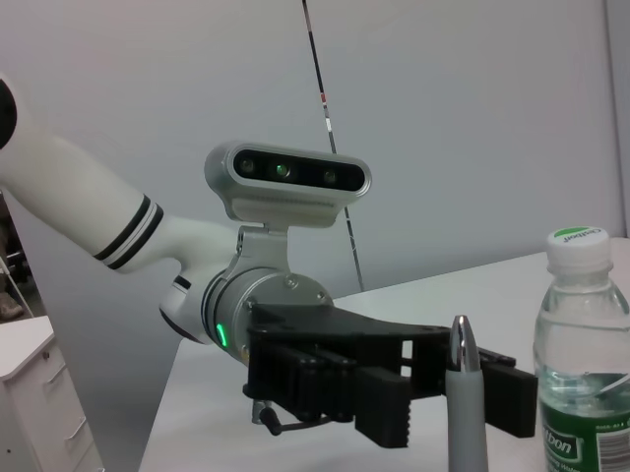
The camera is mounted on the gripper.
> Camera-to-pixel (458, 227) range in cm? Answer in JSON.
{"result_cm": 79.7}
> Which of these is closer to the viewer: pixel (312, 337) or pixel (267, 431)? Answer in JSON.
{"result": "pixel (312, 337)"}
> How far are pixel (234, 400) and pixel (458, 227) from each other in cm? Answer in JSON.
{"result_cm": 38.3}
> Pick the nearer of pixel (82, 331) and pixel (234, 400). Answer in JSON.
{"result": "pixel (234, 400)"}
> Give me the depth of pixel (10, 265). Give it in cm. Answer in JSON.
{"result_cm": 295.3}
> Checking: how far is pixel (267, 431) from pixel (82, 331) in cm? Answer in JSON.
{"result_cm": 38.9}
